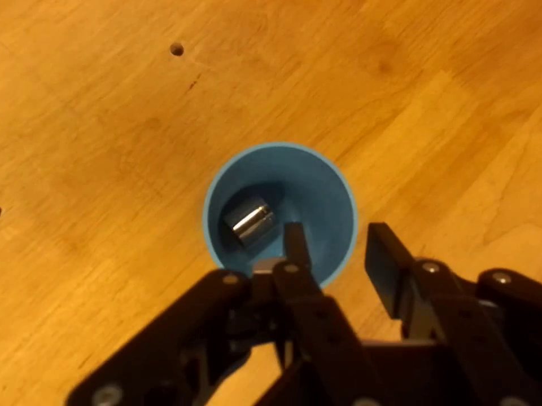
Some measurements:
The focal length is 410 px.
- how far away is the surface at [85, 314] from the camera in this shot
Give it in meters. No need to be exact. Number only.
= 0.25
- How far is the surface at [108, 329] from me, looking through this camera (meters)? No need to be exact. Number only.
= 0.25
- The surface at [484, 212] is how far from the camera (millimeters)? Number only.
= 299
